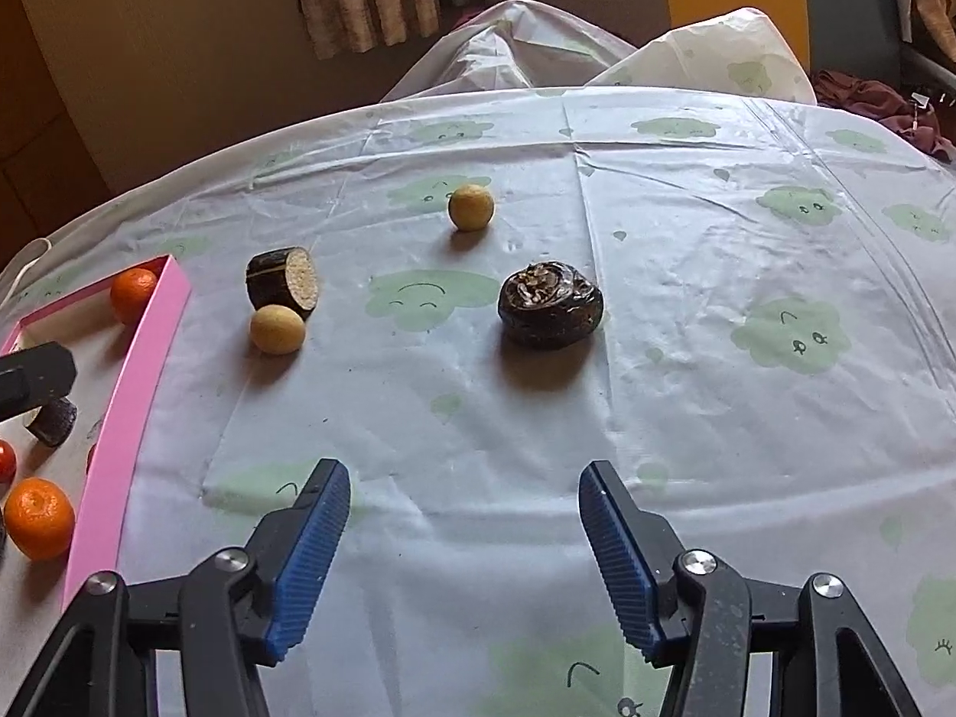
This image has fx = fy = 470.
Relative to the camera, the dark stub sits at a depth of 8.6 inches.
The span of the wrinkled dark fruit located at (549, 306) from edge to edge is 1.7 inches.
The estimated distance from the dark stub located at (284, 282) to the yellow fruit located at (276, 330) is 1.0 inches.
Between the yellow fruit located at (276, 330) and the wrinkled dark fruit located at (549, 306), the one closer to the camera is the wrinkled dark fruit.
